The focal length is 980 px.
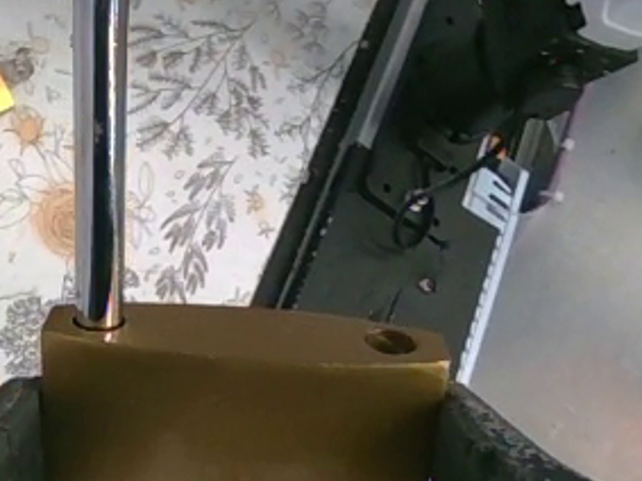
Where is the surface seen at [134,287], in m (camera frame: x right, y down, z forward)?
(-0.099, 0.025, 0.512)

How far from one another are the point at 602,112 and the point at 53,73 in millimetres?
420

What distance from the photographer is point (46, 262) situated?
48.8 centimetres

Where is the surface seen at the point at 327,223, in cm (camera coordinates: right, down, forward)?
(0.3, -1.0, 58.4)

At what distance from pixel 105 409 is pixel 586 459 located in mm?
570

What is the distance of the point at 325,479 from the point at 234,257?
1.361ft

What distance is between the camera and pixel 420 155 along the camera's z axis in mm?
628

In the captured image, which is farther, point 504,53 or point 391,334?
point 504,53

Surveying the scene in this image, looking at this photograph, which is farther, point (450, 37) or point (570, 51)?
point (450, 37)

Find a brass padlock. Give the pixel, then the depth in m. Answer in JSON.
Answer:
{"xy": [237, 475], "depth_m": 0.135}

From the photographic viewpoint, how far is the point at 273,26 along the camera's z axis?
0.60 meters

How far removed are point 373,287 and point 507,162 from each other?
154 millimetres

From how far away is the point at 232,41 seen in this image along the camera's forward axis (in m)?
0.59

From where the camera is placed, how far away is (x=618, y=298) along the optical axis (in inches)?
27.76

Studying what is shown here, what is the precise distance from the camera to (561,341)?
2.184 feet

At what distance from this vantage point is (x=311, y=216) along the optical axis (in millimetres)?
586

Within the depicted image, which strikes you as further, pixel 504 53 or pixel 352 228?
pixel 352 228

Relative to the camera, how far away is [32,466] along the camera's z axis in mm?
124
